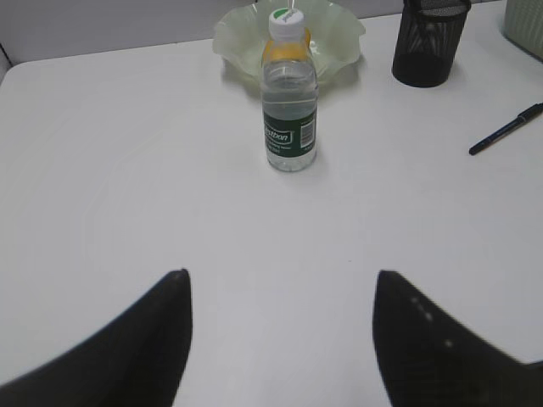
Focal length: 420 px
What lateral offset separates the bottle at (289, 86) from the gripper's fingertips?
right 1.3 centimetres

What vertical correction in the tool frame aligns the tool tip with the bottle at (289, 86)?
up 2.1 centimetres

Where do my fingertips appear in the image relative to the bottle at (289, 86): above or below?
below

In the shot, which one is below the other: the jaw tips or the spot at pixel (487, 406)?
the spot at pixel (487, 406)

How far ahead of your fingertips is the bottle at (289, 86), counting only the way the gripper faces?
30.7 centimetres

